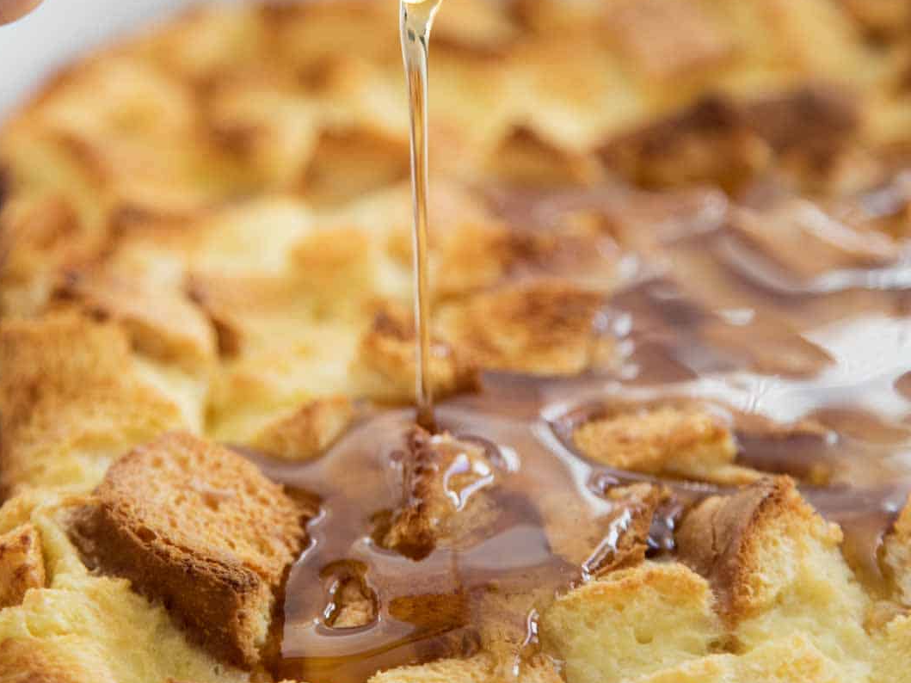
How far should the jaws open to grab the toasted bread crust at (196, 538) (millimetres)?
Probably around 29 mm.
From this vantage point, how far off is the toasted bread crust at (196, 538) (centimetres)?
Approximately 36.6 cm.
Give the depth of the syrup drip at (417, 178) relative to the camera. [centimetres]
Close to 39.9 cm.
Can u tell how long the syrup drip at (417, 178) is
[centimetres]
6.1 cm, roughly.
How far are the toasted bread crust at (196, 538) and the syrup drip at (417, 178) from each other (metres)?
They're about 0.066 m apart.
